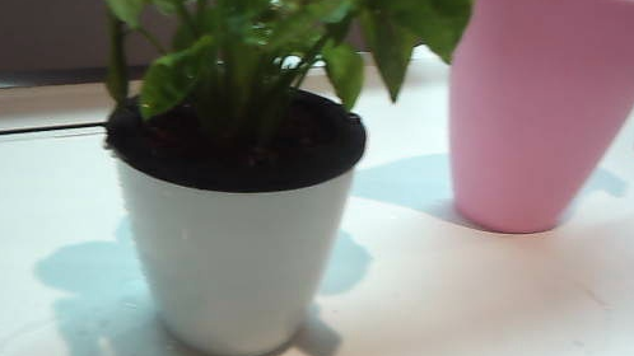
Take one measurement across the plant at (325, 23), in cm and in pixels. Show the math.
Physical size ≈ 15.7 cm
Opposite edges: (108, 23), (466, 23)
Size in pixels = 466 - 108 = 358 px
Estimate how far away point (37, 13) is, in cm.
64.7
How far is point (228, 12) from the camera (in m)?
0.22
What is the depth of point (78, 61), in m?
0.69
